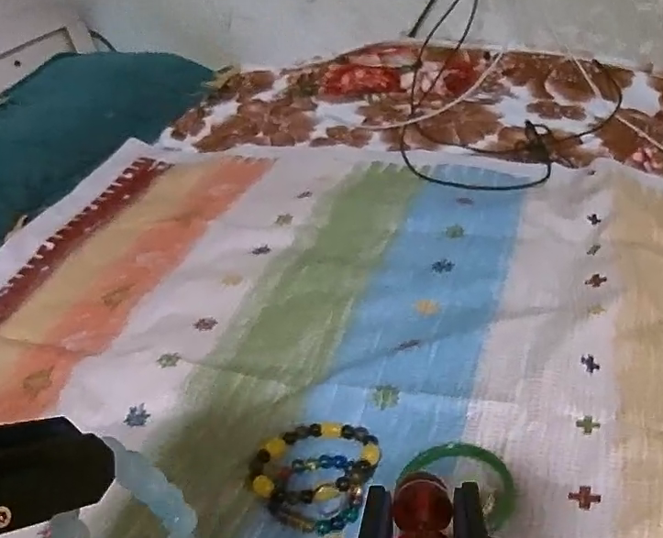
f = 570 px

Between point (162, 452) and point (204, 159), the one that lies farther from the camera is point (204, 159).
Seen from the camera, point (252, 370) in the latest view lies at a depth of forty-four centimetres.
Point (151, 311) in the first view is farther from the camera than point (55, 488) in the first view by forty-one centimetres.
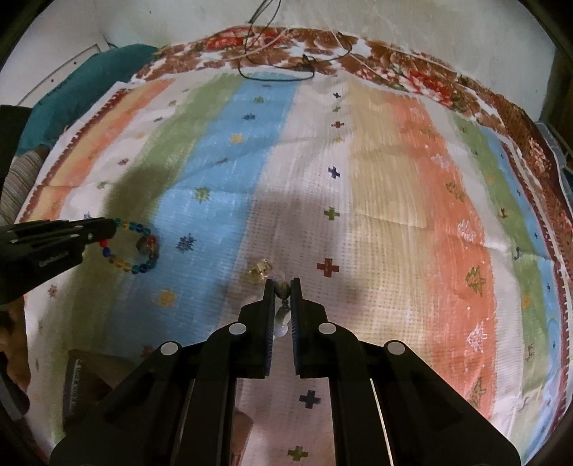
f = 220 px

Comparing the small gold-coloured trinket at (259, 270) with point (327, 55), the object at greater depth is point (327, 55).
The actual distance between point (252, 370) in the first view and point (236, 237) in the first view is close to twenty-two centimetres.
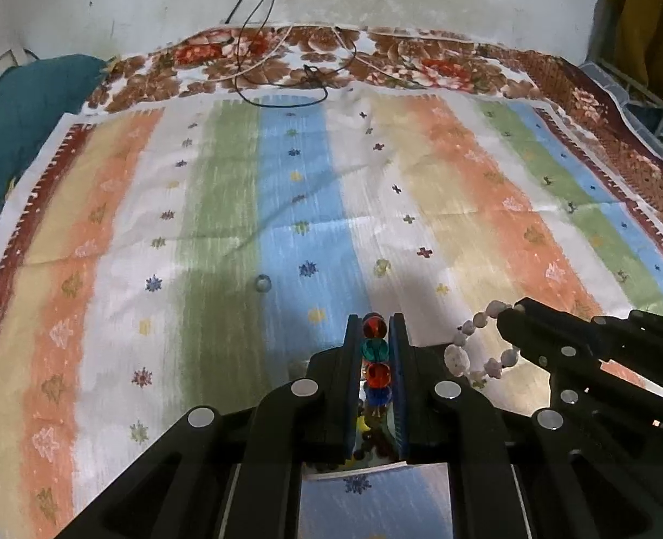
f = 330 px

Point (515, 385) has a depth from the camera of twenty-nine centimetres.
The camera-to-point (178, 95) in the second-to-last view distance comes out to thirty-seven centimetres.
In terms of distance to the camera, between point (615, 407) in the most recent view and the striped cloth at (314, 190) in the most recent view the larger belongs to the striped cloth at (314, 190) in the most recent view.
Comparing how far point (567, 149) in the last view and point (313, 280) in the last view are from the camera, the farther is point (567, 149) in the last view.
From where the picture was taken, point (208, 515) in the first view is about thirty-three centimetres away.
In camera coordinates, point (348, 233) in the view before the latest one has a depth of twenty-one centimetres.
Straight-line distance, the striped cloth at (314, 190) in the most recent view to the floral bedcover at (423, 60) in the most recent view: sixty centimetres.
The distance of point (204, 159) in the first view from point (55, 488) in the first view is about seventy-seven centimetres.
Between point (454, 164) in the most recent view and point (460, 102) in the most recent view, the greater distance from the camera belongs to point (460, 102) in the most recent view.
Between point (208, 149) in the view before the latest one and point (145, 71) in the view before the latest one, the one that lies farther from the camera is point (145, 71) in the view before the latest one.
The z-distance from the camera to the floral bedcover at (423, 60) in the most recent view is seventy-five centimetres.
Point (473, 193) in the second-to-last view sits twenty-five centimetres from the camera.
